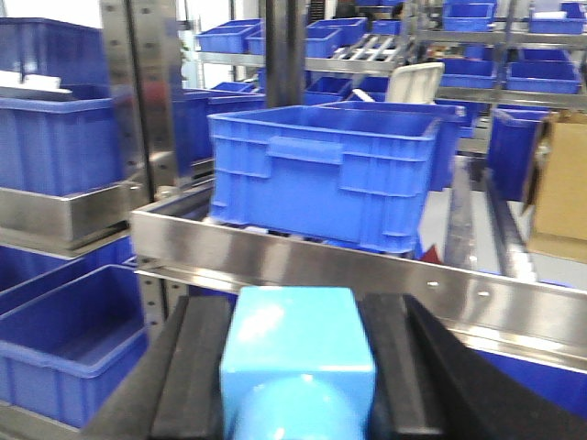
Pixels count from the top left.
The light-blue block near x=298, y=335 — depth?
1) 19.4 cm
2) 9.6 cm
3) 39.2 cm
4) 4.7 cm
2)
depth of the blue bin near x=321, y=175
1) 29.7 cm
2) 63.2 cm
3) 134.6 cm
2)
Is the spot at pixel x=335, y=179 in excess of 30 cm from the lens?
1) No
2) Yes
2)
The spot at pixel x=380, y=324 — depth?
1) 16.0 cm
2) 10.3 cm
2)
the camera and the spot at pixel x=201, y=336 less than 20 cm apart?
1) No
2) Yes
2)
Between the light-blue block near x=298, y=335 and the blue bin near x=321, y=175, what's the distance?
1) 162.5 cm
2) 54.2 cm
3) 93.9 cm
2)
